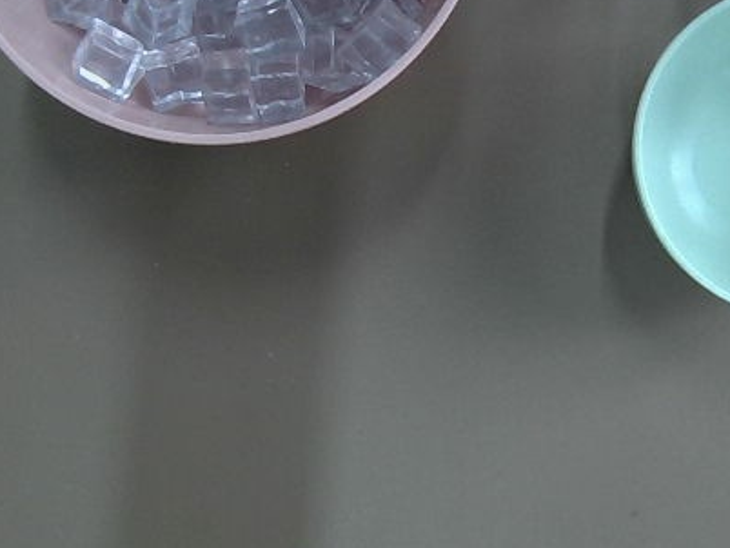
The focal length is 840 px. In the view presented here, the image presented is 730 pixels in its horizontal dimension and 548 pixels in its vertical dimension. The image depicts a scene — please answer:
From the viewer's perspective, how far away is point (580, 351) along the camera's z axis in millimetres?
384

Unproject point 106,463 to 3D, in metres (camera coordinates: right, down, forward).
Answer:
(-0.118, 0.087, 0.397)

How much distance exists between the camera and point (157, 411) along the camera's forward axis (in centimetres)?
39.6

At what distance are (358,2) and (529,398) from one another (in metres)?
0.19

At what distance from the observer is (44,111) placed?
0.40m

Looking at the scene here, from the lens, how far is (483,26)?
0.39m

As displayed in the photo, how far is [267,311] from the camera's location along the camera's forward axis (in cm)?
39.2

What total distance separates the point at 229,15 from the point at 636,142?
0.558 ft

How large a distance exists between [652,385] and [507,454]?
0.07 meters

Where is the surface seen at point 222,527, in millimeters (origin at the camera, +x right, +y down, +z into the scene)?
(-65, 115, 395)

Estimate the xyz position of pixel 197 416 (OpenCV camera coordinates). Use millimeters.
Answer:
(-77, 65, 395)

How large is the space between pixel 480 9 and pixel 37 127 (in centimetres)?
21.6

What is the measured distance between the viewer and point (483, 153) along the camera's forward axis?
1.264 ft

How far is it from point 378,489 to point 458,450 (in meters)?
0.04

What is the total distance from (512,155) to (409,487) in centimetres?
16.0

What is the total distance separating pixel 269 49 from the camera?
1.100ft

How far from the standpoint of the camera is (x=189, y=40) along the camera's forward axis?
33.7 centimetres

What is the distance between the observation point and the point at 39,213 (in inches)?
15.68
